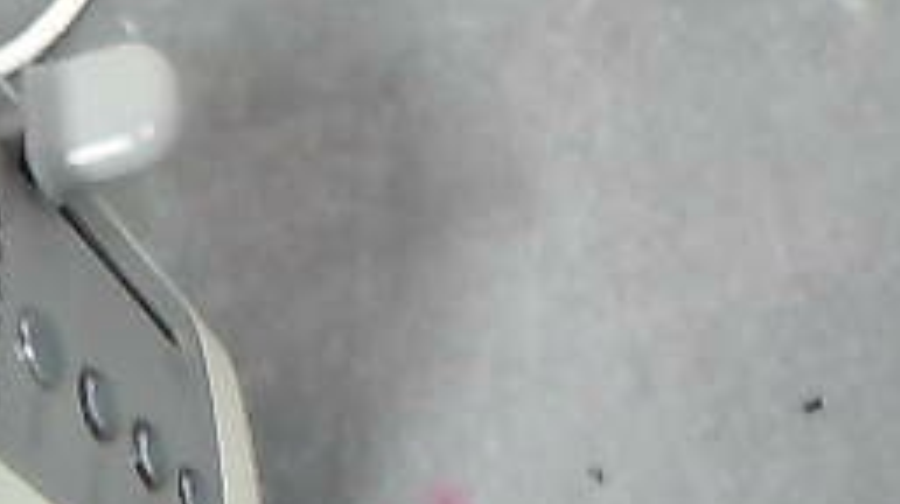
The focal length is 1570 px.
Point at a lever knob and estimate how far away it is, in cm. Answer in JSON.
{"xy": [99, 113], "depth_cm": 27.9}
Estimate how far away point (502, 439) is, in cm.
38.2
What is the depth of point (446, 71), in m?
0.448
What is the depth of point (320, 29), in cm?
46.9
